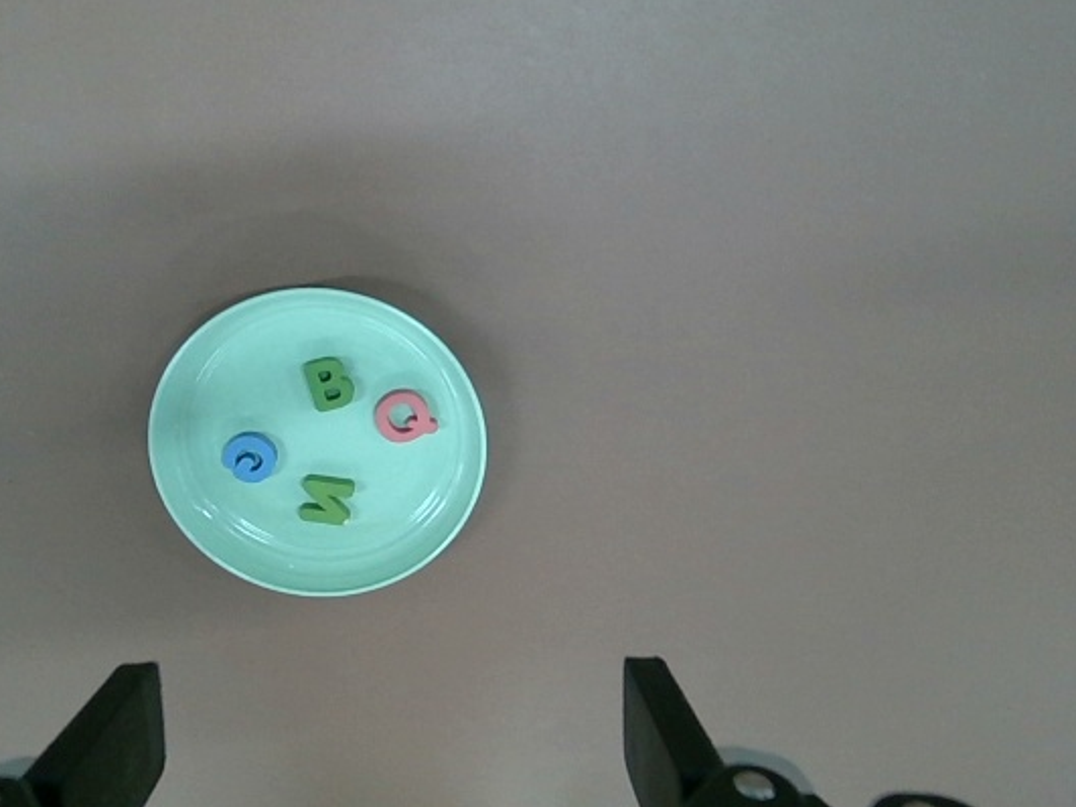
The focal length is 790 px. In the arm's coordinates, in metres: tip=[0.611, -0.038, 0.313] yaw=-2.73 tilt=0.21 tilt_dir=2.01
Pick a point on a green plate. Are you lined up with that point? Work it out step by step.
Green plate: at (292, 532)
Where the gripper would land: (415, 327)
Offset right in the picture ≈ -0.082 m
Offset up in the picture ≈ -0.140 m
Picture right, in the arm's axes = (cos(yaw), sin(yaw)) = (cos(-2.73), sin(-2.73)) = (-0.916, -0.400)
Picture up, in the arm's axes = (-sin(yaw), cos(yaw)) = (0.400, -0.916)
Move = offset right × picture right + offset up × picture up = -0.082 × (-0.916, -0.400) + (-0.140) × (0.400, -0.916) = (0.019, 0.161) m
Goal = tip + move = (0.611, -0.038) + (0.019, 0.161) = (0.630, 0.123) m
Distance to move = √(0.019² + 0.161²) = 0.162 m
Lined up (within 0.02 m)? 0.162 ≥ 0.02, so no
